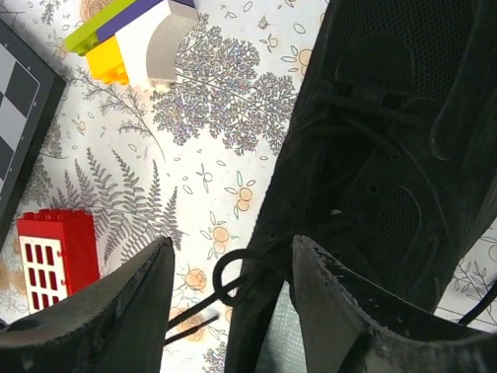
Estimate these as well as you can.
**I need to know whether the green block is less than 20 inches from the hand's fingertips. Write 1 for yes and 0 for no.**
1

